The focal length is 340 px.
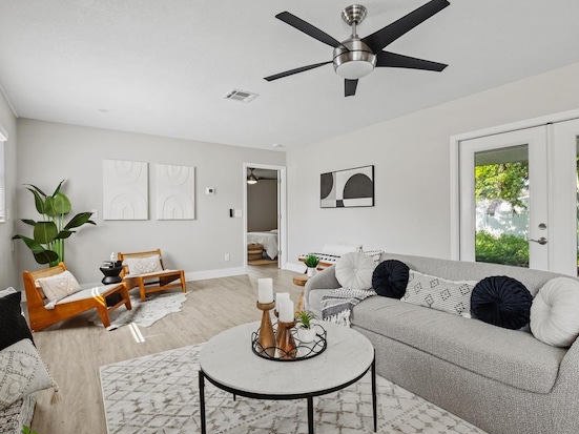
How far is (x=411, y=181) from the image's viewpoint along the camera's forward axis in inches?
174

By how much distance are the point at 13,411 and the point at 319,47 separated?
9.62 ft

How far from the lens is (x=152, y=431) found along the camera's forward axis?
6.11ft

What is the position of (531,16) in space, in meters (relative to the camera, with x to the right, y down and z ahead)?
(1.67, -1.39, 2.24)

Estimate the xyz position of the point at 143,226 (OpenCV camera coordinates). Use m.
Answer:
(-2.35, 0.15, 5.53)

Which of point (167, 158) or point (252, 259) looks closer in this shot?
point (167, 158)

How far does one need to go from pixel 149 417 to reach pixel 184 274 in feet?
11.9

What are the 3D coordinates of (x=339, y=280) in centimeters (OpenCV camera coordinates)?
(49, 60, 318)

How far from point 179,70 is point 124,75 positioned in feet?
1.79

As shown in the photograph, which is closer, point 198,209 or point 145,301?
point 145,301

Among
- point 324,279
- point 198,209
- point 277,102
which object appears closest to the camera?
point 324,279

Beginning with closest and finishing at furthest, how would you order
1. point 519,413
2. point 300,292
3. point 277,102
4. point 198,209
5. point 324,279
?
point 519,413, point 324,279, point 277,102, point 300,292, point 198,209

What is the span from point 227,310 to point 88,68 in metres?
2.90

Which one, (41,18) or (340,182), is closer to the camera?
(41,18)

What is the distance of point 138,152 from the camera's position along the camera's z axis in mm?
5485

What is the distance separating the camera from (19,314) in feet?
6.42

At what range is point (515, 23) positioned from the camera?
7.63 feet

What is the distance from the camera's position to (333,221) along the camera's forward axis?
5.78 meters

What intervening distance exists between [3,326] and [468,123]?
14.4 feet

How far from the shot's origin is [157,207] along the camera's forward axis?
563 centimetres

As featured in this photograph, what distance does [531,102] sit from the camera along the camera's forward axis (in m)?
3.26

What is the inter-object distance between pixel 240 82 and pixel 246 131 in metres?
1.96

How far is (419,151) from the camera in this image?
4328 millimetres
